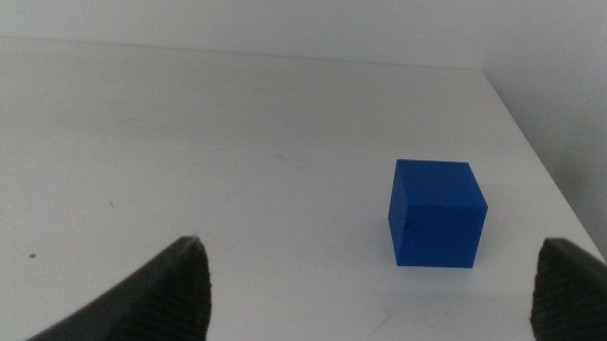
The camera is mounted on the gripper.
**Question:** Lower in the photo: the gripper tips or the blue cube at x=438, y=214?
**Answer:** the gripper tips

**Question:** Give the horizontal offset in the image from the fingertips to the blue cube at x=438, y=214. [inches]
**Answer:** right: 2.0 inches

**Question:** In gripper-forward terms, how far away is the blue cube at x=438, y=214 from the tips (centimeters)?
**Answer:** about 18.7 centimeters

